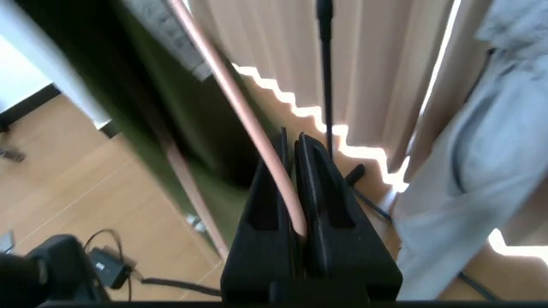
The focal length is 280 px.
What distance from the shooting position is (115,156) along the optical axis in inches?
61.89

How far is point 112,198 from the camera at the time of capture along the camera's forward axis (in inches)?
56.04

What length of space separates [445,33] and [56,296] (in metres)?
0.786

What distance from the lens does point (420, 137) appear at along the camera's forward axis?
2.590ft

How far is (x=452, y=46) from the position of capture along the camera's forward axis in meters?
0.541

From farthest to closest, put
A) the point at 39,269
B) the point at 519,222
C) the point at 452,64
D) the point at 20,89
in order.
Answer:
the point at 20,89
the point at 519,222
the point at 452,64
the point at 39,269

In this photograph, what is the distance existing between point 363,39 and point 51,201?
1.762m

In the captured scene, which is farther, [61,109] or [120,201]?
[61,109]

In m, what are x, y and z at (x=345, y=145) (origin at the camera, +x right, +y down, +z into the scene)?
(0.280, -0.037, 1.083)

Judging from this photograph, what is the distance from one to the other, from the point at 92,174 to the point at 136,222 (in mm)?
492

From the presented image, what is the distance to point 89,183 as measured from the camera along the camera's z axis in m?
1.524

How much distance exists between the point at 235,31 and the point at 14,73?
185.1 cm

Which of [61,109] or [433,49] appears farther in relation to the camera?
[61,109]

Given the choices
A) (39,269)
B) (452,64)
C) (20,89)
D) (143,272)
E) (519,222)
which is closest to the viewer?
(39,269)

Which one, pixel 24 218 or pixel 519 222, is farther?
pixel 24 218

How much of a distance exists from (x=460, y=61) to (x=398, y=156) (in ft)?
1.403

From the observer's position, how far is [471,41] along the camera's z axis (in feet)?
1.707

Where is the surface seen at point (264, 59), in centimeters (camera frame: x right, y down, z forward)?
(-3.2, -35.4, 103.0)

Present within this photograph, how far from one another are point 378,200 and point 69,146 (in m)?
1.806

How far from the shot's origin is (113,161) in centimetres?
155.8

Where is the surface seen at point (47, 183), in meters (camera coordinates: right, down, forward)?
(-1.313, 0.163, 1.619)

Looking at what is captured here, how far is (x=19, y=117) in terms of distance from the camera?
6.731ft

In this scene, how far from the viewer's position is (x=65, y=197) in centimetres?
152.2
